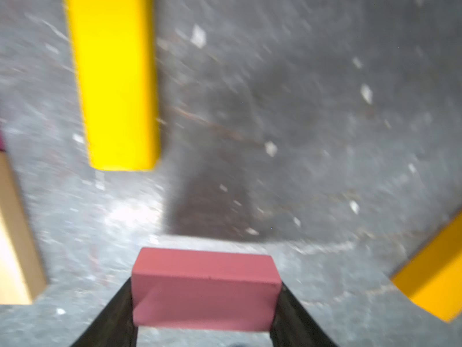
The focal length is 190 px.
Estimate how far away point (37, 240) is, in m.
0.124
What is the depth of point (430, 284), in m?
0.105
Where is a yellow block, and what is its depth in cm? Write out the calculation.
Location: (110, 25)
Endpoints: (79, 86), (156, 82)
Size in the image = √((156 - 79)² + (86 - 82)²) = 77 px
Real size ≈ 3.3 cm
Distance from the camera = focal length · real size / size in the image = 190 · 3.3 / 77 = 8.1 cm
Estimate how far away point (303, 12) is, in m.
0.085
